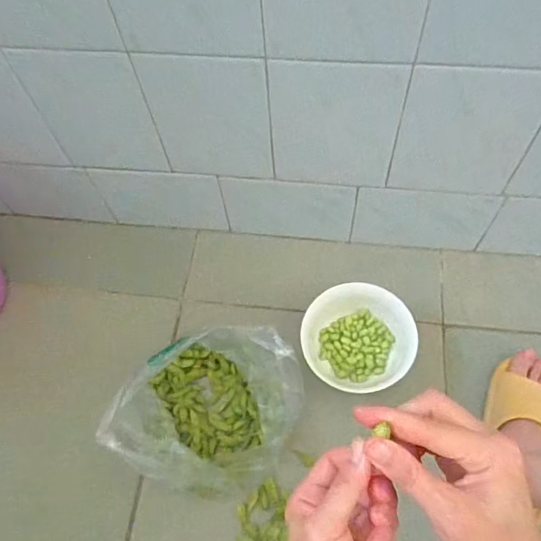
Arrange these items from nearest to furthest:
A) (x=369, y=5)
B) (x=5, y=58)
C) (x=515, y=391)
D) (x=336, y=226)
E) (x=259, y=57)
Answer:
(x=369, y=5), (x=259, y=57), (x=5, y=58), (x=515, y=391), (x=336, y=226)

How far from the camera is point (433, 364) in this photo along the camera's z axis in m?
0.702

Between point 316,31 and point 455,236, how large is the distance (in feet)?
1.289

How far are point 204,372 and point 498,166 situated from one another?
0.472 meters

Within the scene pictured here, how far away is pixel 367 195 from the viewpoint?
67.3 centimetres

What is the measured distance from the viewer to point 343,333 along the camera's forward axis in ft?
2.281

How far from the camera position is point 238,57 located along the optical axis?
0.502 metres

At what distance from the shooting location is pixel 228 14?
463 mm

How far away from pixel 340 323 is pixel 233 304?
168 millimetres

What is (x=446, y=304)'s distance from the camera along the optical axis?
731 mm

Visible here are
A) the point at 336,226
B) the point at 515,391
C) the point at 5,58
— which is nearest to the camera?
the point at 5,58

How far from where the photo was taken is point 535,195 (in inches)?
24.23

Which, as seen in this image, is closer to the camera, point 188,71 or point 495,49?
point 495,49

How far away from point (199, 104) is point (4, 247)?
1.508 ft

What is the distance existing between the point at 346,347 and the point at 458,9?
43.3 cm

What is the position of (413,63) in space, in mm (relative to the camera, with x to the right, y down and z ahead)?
(141, -205, 478)

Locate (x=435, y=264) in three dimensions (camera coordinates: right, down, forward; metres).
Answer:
(0.254, -0.009, 0.746)

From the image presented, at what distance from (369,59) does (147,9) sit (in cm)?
22.2

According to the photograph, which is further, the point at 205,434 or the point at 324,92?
the point at 205,434

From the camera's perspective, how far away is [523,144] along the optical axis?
21.52 inches

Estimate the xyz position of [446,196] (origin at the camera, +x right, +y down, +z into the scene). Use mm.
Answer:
(236, -100, 651)

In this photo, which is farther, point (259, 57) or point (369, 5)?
point (259, 57)

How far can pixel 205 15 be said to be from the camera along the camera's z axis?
46.9cm
